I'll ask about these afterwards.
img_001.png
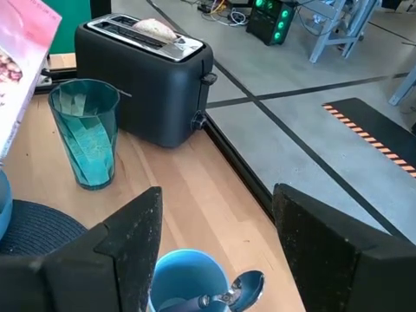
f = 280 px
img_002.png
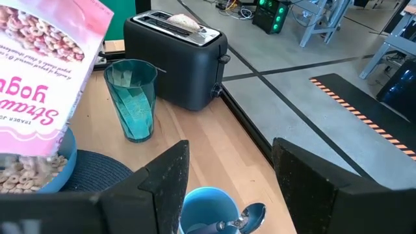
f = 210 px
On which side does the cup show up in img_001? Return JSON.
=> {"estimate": "left"}
